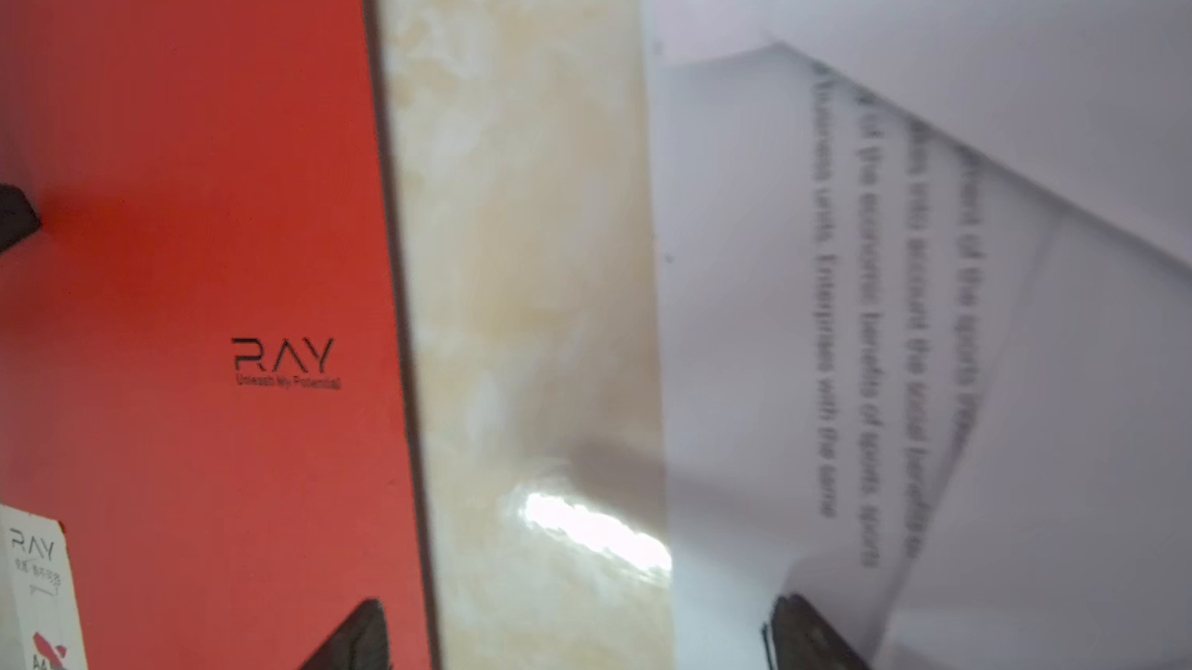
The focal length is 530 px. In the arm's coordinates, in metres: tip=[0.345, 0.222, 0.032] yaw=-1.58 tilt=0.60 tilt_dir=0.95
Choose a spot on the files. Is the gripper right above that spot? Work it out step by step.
Files: at (1053, 343)
Spot straight below the gripper: (619, 569)
Offset right in the image ~ 0.067 m
Offset up in the image ~ 0.051 m
Image right, in the arm's axes = (cos(yaw), sin(yaw)) = (cos(-1.58), sin(-1.58)) = (-0.009, -1.000)
Image up, in the arm's axes = (-sin(yaw), cos(yaw)) = (1.000, -0.009)
Move = offset right * image right + offset up * image up = 0.067 * (-0.009, -1.000) + 0.051 * (1.000, -0.009) = (0.050, -0.067) m
New position = tip + move = (0.345, 0.222) + (0.050, -0.067) = (0.395, 0.155) m
Distance to move = sqrt(0.050**2 + (-0.067)**2) = 0.084 m
Lined up (within 0.02 m)? 0.084 >= 0.02, so no
